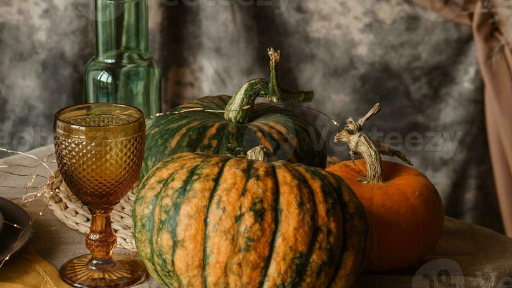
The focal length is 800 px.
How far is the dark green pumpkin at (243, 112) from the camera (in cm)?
110.0
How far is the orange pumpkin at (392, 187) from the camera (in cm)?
99.6
